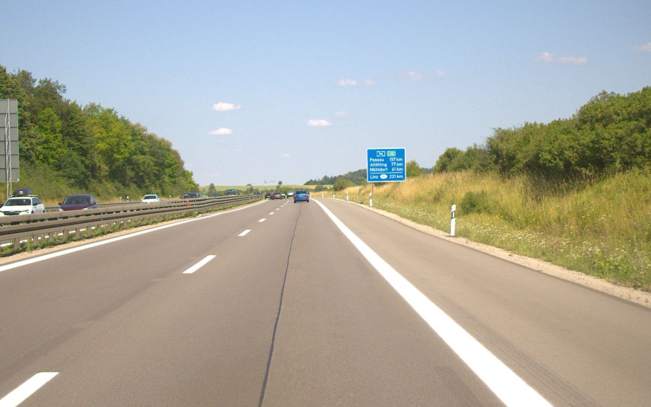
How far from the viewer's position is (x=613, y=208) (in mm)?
33408

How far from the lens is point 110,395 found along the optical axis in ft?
29.3

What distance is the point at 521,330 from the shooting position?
1304 centimetres

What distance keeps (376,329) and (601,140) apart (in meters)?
28.3

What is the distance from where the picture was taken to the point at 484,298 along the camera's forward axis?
16.8m

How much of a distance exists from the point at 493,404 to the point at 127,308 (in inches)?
294

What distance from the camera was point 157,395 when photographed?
8816 mm

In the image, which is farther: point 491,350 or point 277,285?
point 277,285

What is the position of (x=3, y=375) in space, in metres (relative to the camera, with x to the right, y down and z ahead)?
(-2.59, 1.38, 9.73)

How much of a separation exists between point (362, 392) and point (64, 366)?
8.71 ft

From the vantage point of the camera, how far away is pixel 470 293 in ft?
57.7

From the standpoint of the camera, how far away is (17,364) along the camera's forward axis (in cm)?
1020

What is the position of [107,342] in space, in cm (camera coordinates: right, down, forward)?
(-211, 134, 1170)

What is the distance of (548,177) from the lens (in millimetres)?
48149

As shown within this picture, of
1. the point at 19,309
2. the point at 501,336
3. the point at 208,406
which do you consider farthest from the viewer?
the point at 19,309

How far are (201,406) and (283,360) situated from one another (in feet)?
7.37

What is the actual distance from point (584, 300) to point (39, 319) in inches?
292

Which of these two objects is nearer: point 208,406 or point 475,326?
point 208,406

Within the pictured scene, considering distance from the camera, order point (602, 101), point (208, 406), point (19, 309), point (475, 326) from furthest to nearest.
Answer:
point (602, 101)
point (19, 309)
point (475, 326)
point (208, 406)

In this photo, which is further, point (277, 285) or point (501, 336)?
point (277, 285)

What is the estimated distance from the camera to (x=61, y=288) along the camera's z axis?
18146mm

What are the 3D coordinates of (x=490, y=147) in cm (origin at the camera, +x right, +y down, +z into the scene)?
(941, -318, 6916)

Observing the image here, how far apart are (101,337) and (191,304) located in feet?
11.8
